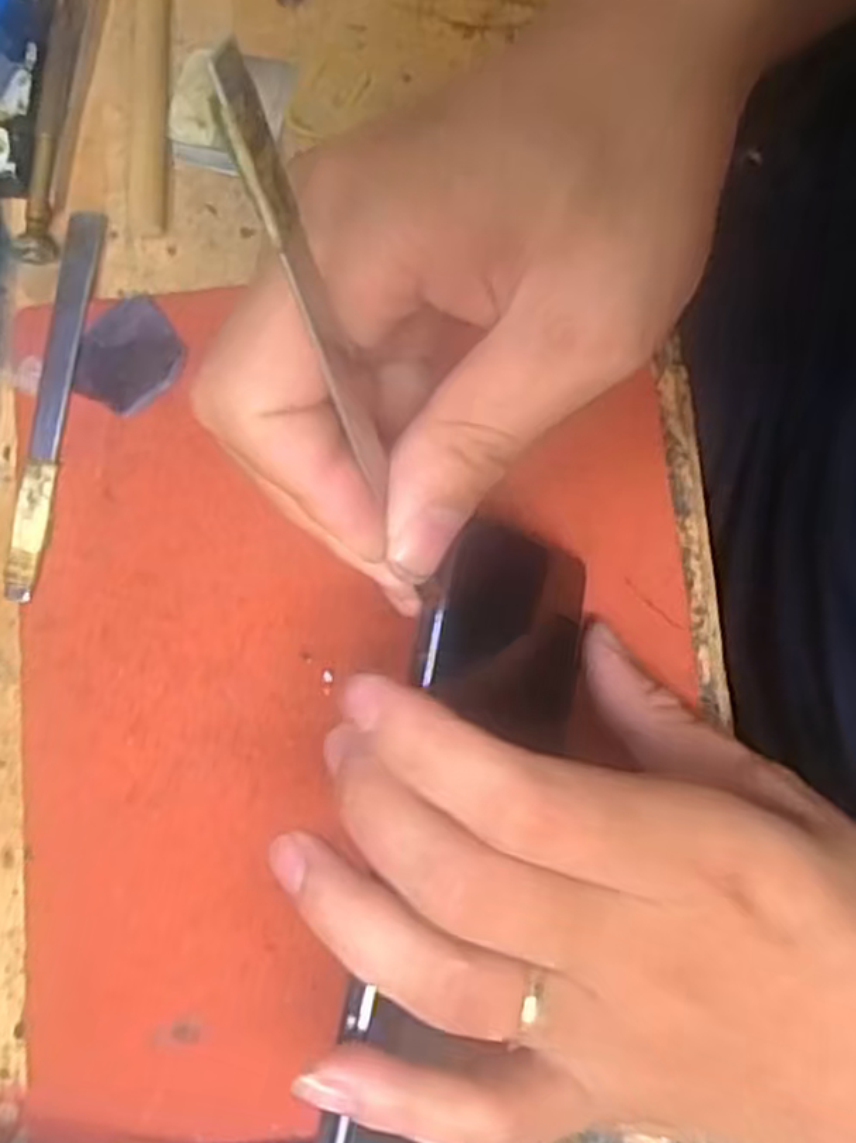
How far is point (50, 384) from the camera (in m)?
0.31
